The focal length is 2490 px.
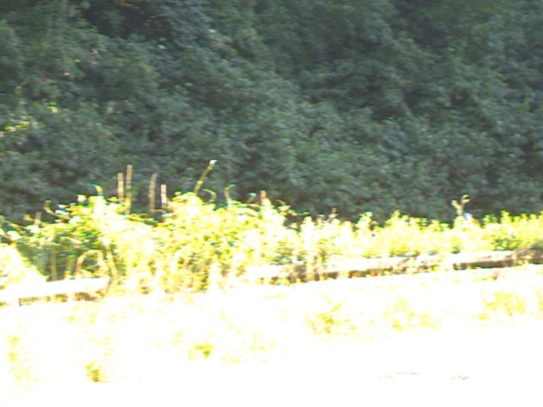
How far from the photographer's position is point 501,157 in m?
48.7

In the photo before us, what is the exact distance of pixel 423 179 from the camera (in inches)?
1838

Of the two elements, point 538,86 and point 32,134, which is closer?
point 32,134

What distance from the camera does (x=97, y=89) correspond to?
42.8 meters

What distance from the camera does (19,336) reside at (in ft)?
60.2

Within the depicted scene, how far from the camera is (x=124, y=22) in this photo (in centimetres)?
4872

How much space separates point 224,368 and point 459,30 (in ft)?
109

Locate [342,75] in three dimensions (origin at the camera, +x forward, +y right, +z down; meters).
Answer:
(47.71, 1.36, -2.42)

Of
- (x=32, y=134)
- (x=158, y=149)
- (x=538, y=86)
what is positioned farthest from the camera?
(x=538, y=86)

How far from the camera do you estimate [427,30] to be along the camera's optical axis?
51476 millimetres

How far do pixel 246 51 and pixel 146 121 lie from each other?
391cm

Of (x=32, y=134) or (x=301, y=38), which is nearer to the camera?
(x=32, y=134)

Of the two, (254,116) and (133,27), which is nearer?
(254,116)

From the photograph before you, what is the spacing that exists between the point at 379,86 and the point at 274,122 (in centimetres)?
542

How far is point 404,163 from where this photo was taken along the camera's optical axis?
1832 inches

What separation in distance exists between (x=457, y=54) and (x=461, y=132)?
350cm

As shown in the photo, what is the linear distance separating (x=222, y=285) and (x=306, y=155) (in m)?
21.6

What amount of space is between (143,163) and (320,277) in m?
16.2

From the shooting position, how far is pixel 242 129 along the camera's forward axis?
139 feet

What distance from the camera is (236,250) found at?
910 inches

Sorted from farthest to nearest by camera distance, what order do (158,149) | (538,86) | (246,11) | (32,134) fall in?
1. (538,86)
2. (246,11)
3. (158,149)
4. (32,134)

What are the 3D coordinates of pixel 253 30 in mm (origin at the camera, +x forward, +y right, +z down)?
(47052, -344, -3251)

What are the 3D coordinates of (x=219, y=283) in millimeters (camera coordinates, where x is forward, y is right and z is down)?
(22724, -480, 722)
